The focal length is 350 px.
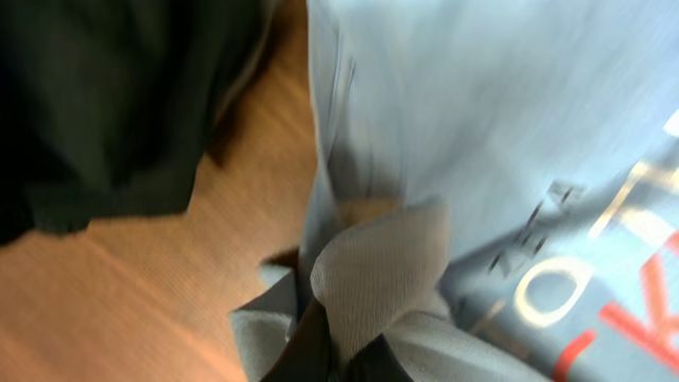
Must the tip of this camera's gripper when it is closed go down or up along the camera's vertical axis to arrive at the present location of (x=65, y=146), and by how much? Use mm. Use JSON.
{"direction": "up", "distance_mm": 48}

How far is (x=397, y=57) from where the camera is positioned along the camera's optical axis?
17.1cm

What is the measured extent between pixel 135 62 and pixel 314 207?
0.11m

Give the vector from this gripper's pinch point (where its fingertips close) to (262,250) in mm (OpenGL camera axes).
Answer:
(-45, -1, -110)

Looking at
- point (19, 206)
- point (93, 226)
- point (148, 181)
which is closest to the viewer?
point (19, 206)

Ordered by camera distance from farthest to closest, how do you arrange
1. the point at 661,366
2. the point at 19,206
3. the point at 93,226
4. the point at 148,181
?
the point at 93,226 > the point at 661,366 > the point at 148,181 > the point at 19,206

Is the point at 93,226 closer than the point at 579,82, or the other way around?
the point at 579,82

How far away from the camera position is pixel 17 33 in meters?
0.10

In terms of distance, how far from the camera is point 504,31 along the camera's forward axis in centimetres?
16.1

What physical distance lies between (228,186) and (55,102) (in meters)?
0.10

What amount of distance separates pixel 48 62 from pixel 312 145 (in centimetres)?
11.5

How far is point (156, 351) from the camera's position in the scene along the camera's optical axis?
234 mm

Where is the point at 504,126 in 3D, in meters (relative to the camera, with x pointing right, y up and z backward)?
(0.080, 0.032, -0.168)

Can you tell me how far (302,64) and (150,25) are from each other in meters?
0.09

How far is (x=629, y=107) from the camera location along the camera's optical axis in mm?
158

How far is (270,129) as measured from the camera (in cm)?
19.2

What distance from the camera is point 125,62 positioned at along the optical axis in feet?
0.34

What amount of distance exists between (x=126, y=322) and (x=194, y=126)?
0.18 metres

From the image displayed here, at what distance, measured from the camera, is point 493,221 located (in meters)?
0.18

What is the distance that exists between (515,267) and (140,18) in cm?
19.3

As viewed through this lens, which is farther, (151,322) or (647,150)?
(151,322)

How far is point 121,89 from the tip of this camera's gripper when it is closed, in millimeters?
93

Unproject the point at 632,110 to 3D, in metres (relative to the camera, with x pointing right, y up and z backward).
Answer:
(0.135, 0.038, -0.158)

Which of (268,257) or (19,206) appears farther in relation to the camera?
(268,257)

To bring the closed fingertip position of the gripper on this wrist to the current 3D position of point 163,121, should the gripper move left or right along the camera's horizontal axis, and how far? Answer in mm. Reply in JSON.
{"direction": "left", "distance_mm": 65}

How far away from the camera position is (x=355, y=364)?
60mm

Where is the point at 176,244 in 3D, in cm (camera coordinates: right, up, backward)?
(-10.3, -3.3, -21.6)
